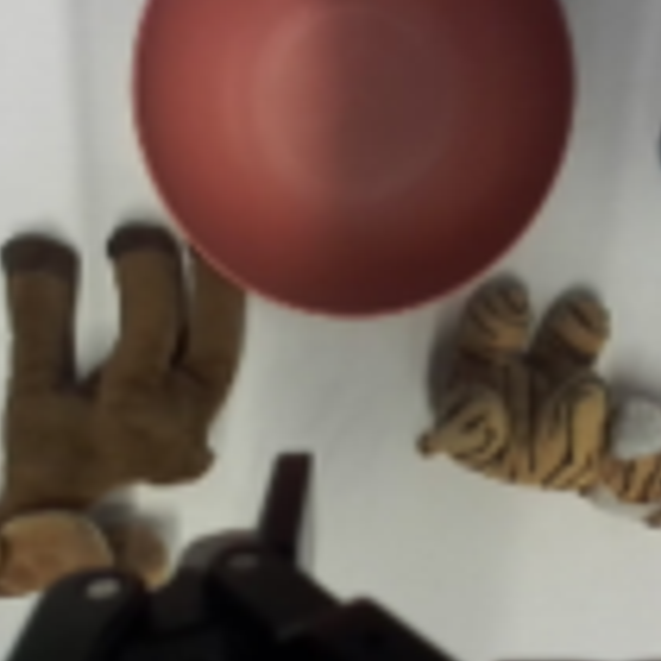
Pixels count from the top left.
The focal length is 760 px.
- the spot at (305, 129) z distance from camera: 37 cm
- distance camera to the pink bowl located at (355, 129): 37 cm
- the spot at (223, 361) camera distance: 38 cm
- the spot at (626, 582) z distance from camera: 43 cm
